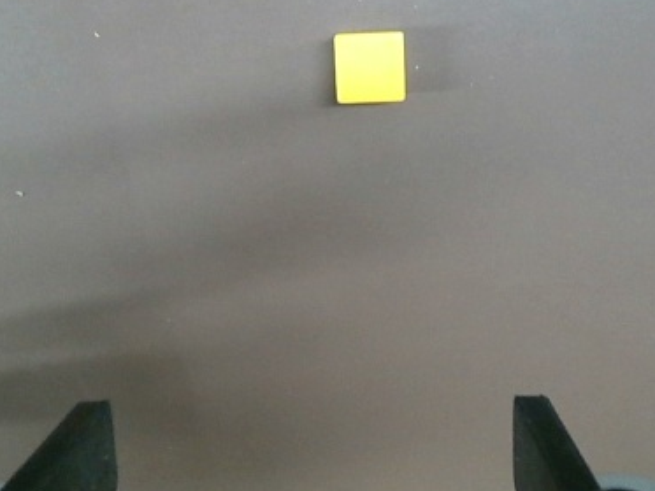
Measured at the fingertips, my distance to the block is 35.7 centimetres.
